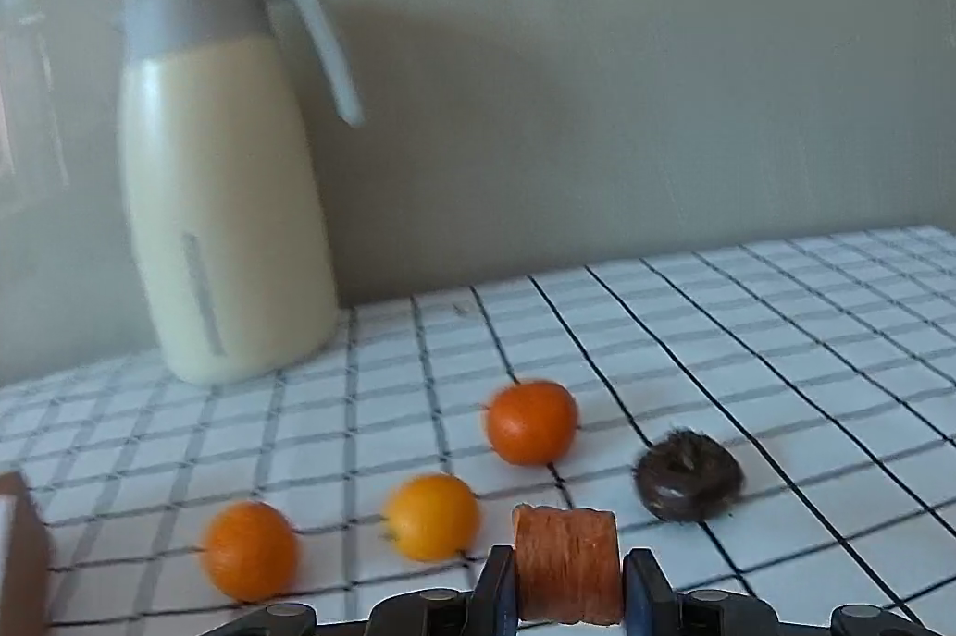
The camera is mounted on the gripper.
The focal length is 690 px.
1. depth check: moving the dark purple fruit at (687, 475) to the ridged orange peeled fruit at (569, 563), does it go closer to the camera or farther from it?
Closer.
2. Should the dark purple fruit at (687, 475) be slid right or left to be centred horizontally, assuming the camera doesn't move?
Left.
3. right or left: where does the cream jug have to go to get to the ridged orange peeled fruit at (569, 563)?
Right.
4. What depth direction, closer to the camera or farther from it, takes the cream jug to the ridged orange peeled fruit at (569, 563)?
Closer.
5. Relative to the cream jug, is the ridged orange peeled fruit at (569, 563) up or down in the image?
Down.
